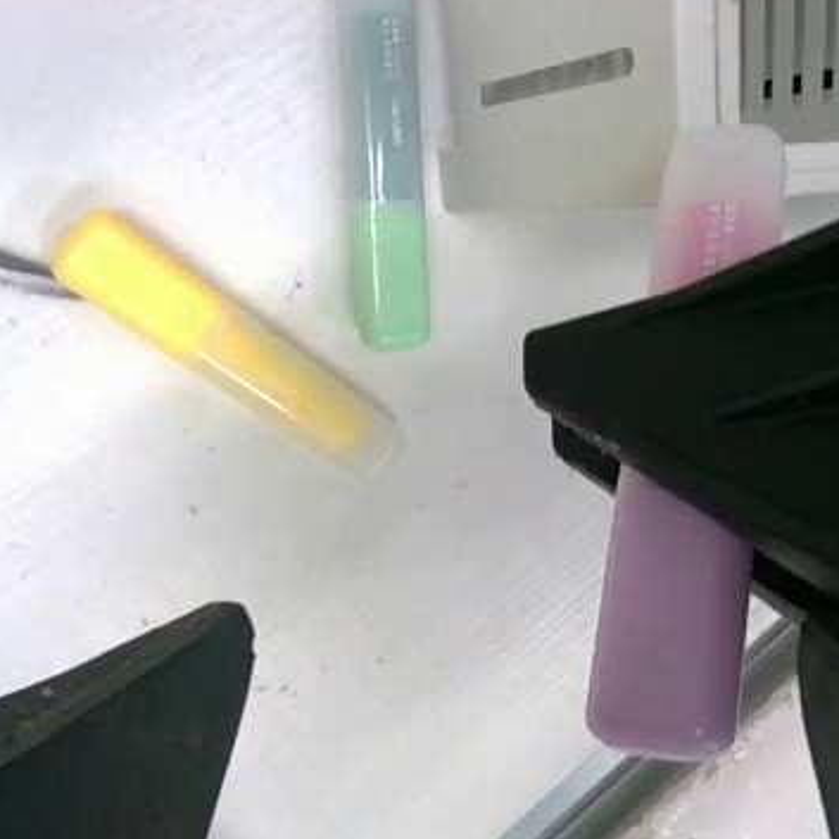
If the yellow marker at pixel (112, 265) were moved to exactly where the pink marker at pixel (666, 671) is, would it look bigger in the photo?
Yes
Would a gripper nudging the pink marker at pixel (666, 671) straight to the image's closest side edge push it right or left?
Right
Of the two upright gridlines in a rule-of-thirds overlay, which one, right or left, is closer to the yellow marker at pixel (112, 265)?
Left
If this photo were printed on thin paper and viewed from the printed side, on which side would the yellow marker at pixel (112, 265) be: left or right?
Left
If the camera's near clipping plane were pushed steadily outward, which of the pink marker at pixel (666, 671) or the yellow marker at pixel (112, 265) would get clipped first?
The pink marker
